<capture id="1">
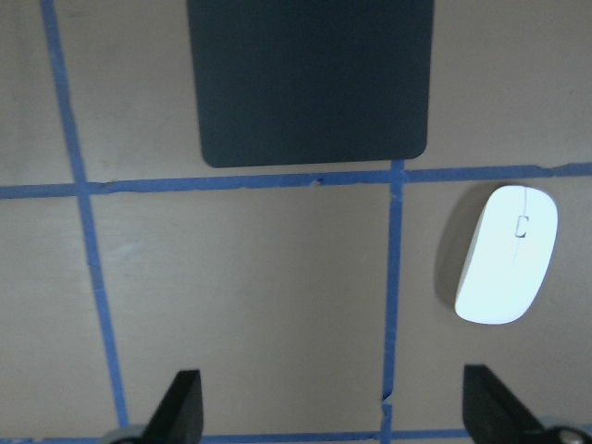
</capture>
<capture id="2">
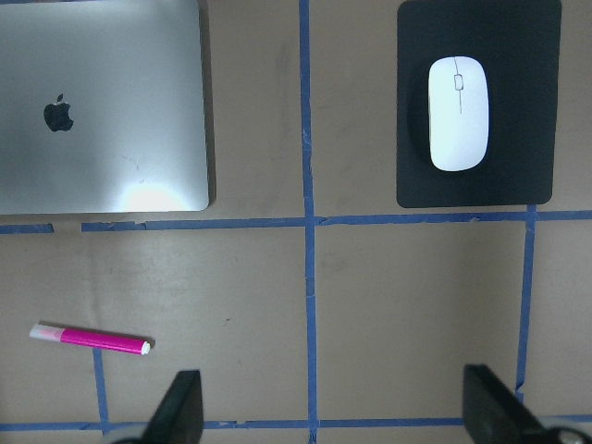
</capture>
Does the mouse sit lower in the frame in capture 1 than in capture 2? yes
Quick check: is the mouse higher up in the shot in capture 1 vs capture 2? no
